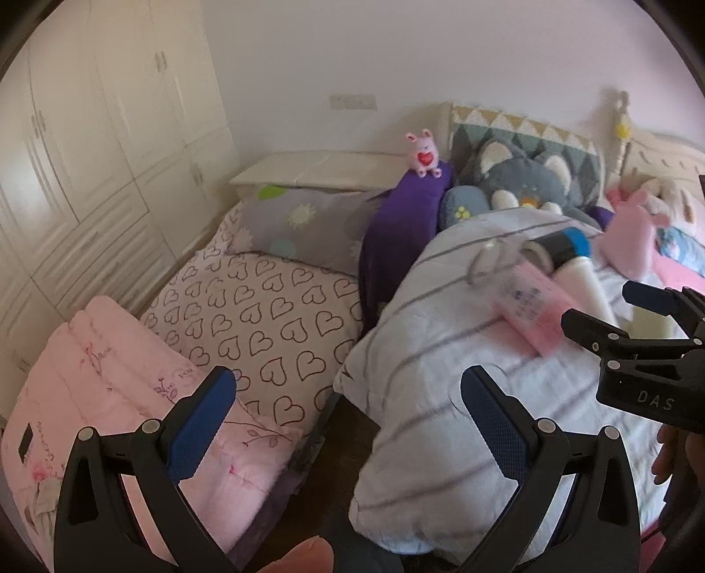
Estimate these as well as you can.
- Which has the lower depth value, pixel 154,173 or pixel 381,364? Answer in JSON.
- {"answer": "pixel 381,364"}
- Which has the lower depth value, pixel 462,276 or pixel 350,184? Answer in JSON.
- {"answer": "pixel 462,276"}
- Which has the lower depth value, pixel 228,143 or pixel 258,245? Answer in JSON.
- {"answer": "pixel 258,245"}
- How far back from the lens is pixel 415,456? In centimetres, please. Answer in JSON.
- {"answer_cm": 20}
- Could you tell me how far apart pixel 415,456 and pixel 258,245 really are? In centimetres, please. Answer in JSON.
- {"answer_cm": 104}
